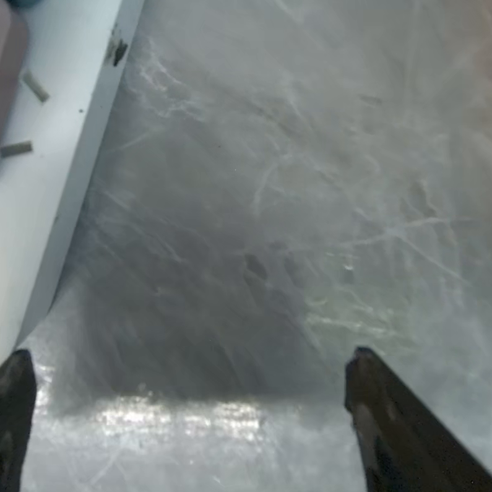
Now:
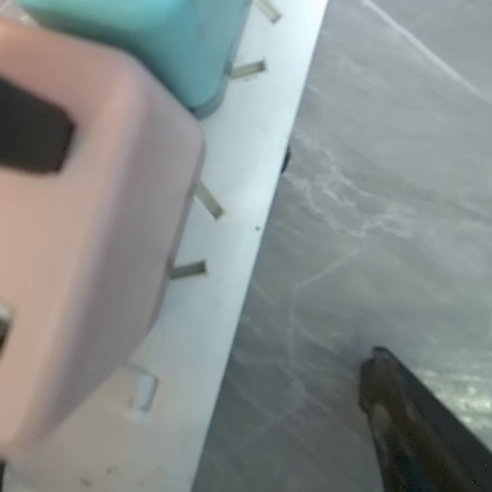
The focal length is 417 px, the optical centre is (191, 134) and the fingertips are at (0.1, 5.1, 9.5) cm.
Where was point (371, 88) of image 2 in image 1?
out of view
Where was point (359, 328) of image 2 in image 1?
[150, 191]
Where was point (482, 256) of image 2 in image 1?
[258, 144]
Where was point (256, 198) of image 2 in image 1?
[80, 84]
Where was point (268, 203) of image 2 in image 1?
[91, 88]
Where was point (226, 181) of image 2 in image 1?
[53, 68]
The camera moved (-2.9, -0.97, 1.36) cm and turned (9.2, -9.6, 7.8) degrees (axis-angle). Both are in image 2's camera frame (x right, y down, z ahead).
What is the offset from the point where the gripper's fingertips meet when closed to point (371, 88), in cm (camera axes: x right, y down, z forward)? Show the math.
Match in image 1: out of view, so can't triangulate
Depth by eye ~ 11.0 cm
Right of the camera = (x - centre x) * depth / focal length = (371 - 191) * 11.0 / 417 = 4.7 cm
Down from the camera = (y - centre y) * depth / focal length = (88 - 134) * 11.0 / 417 = -1.2 cm
Offset = (right, down, depth) - fingertips = (4.7, -1.2, 11.0) - (0.1, 5.1, 9.5) = (4.6, -6.3, 1.5) cm
Between the fingers? no
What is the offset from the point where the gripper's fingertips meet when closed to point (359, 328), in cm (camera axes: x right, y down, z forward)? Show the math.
Match in image 1: (150, 191)
Lens distortion: small
Without the rotation = (150, 191) rotated by (-9.2, 9.6, -7.8) degrees = (233, 262)
Parallax in x = 233 - 359 = -126 px
Pixels from centre = 233 - 191 = 42 px
Depth = (focal length * move right - pixels from centre * move ahead) / parallax = (417 * (-2.9) - 42 * 1.36) / (-126) = (-1209.3 - 57.12) / (-126) = -1266.42 / (-126) = 10.1 cm
Right of the camera ~ 4.1 cm
Down from the camera ~ 4.4 cm
Offset = (right, down, depth) - fingertips = (4.1, 4.4, 10.1) - (0.1, 5.1, 9.5) = (4.0, -0.7, 0.6) cm
Between the fingers? maybe
